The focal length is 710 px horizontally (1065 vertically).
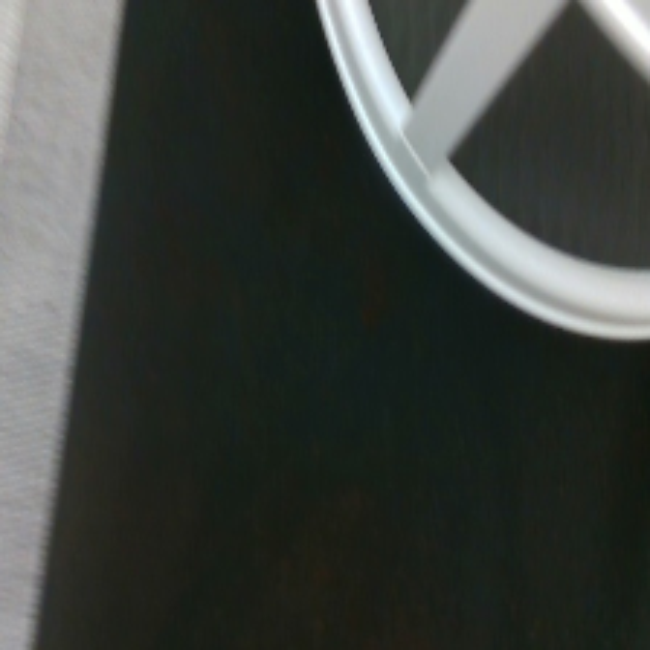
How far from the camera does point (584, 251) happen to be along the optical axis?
32.6cm

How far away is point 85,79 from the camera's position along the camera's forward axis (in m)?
0.314

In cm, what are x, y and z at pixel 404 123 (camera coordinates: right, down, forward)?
(2.9, -5.6, 29.5)

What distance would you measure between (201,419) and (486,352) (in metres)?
0.130

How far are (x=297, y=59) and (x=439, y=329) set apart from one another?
10.6cm

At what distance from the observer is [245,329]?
312 mm

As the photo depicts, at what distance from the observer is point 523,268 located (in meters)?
0.314

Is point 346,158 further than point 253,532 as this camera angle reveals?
Yes

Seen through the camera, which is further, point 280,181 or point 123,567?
point 280,181

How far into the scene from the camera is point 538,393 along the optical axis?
1.087 feet

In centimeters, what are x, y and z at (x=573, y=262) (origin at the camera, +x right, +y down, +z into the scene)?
(10.6, -1.9, 32.0)

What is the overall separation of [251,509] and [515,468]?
120mm

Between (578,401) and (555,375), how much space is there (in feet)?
0.044

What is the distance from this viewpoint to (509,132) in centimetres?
32.5

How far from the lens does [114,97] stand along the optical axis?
1.033 feet

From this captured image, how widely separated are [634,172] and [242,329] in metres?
0.186

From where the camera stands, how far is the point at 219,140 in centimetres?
32.0

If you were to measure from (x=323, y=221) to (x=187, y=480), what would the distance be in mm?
97

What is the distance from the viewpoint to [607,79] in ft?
1.095

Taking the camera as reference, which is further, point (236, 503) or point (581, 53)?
point (581, 53)

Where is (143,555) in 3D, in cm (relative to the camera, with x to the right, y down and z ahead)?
(-7.9, 6.3, 29.5)
